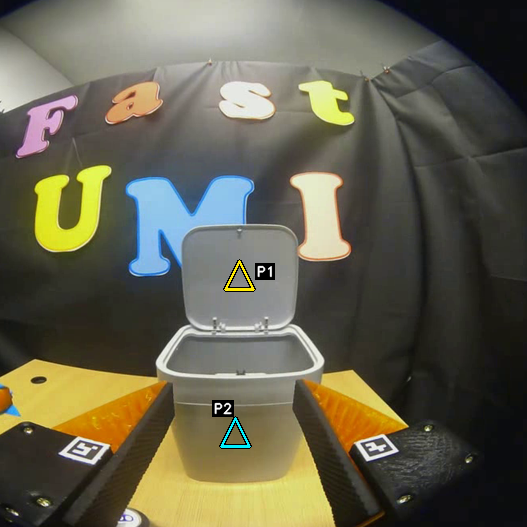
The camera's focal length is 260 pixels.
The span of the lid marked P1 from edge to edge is 198mm.
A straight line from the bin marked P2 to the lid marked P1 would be 275mm long.
